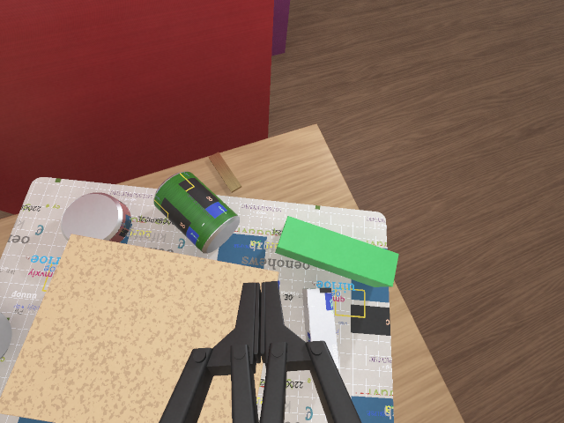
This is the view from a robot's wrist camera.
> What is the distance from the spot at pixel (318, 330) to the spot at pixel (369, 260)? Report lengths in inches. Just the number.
4.7
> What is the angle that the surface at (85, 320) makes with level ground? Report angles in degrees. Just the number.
0
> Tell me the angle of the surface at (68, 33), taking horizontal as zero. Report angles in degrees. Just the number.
90
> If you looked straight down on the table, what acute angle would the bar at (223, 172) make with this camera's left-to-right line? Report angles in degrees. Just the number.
56
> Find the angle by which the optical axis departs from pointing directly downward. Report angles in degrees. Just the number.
17
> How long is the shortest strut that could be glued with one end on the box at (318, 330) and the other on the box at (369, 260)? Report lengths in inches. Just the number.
1.0
